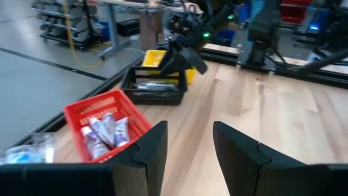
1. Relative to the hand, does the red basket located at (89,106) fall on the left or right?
Left.
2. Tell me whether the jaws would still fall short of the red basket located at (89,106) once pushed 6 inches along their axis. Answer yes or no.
Yes.
